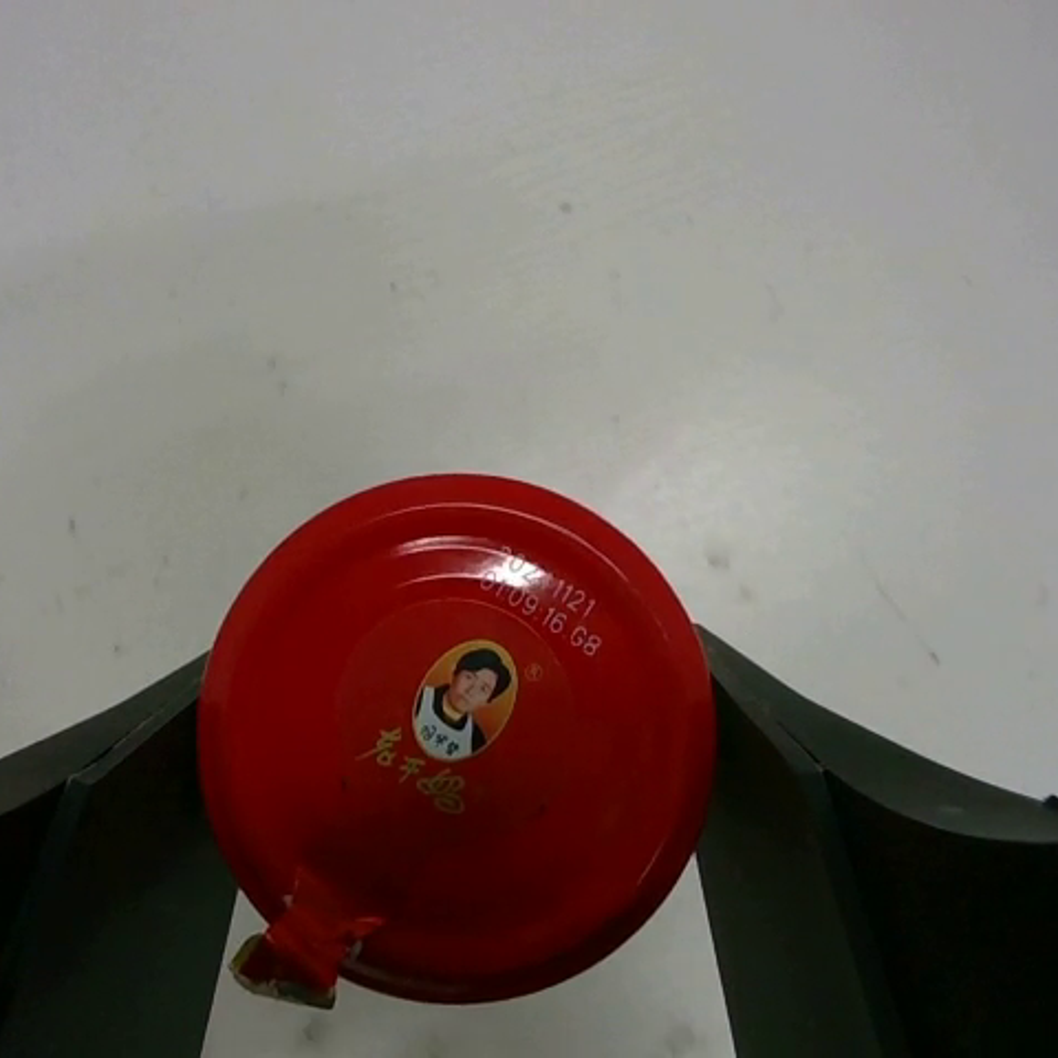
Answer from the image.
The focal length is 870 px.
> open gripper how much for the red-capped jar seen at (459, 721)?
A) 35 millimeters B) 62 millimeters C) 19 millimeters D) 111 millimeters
B
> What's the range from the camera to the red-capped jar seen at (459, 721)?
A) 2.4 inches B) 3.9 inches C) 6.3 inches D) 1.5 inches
B
